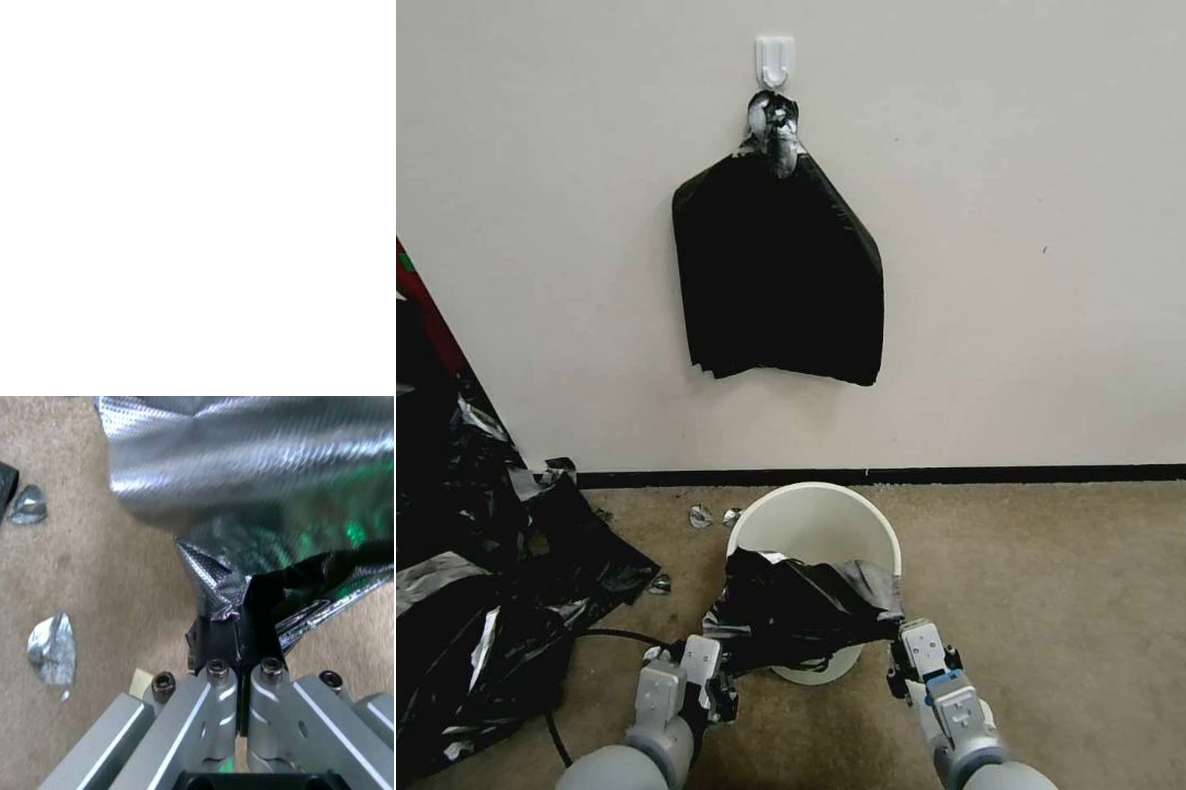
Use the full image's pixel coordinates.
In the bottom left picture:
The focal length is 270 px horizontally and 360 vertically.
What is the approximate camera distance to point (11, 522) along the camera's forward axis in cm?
32.4

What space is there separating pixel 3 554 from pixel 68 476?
0.106 meters

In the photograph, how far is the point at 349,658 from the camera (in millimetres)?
312

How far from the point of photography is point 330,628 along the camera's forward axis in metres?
0.319

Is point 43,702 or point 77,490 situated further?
point 77,490

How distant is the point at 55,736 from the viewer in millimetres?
275

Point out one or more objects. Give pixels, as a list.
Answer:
- crumpled film (279, 466)

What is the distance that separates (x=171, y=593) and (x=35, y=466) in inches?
8.60

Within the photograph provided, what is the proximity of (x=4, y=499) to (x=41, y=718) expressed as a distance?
0.197m

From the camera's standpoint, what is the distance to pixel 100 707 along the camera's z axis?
11.18 inches

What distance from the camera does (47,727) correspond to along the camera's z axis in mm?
276

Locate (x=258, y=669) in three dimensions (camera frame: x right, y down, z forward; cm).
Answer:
(2.4, 2.2, 10.4)

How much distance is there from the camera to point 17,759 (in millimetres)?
267

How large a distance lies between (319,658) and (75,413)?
400 millimetres

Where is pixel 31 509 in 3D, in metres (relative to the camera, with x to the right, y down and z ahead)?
(-0.202, -0.077, 0.330)

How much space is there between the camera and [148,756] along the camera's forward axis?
6.9 centimetres
